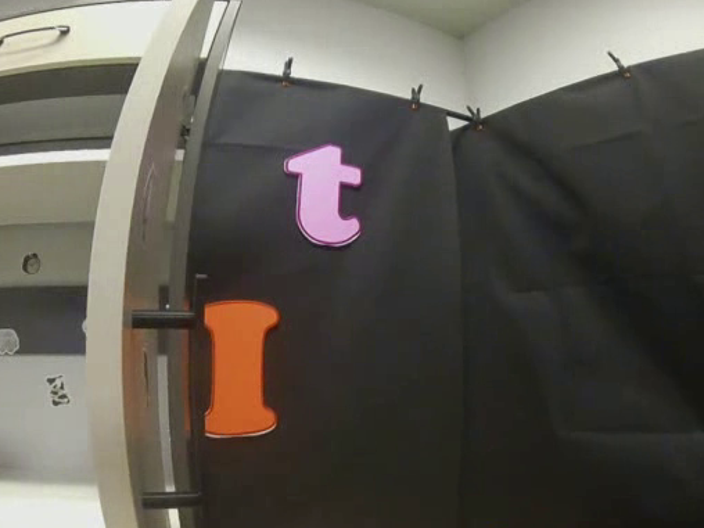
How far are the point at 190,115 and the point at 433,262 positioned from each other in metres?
0.79

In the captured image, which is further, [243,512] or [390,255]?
[390,255]

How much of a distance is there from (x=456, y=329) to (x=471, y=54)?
72.81 inches

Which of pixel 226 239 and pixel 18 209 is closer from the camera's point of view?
pixel 18 209

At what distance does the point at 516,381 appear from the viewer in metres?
0.98

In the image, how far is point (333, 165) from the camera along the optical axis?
1.11m

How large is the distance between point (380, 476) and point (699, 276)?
2.911 feet

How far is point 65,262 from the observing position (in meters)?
0.63

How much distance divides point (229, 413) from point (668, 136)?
1226mm

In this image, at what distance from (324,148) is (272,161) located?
148 mm

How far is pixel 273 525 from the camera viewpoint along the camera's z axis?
0.81 m

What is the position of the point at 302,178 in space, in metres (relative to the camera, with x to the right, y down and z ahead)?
(-0.118, -0.243, 1.070)

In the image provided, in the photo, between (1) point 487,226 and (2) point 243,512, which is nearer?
(2) point 243,512

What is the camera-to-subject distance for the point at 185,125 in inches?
18.23

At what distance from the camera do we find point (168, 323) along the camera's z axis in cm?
20.1

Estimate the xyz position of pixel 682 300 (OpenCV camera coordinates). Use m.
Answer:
(0.671, 0.038, 0.723)

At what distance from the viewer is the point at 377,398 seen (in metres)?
0.98

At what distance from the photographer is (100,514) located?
1.258 ft

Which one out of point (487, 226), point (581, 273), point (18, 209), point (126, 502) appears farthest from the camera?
point (487, 226)

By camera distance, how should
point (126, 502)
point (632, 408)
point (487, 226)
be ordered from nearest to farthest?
point (126, 502)
point (632, 408)
point (487, 226)

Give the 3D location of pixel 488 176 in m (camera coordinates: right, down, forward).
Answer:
(0.381, -0.297, 1.210)

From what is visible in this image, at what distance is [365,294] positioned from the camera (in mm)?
1044

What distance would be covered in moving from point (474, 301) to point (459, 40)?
6.447 ft
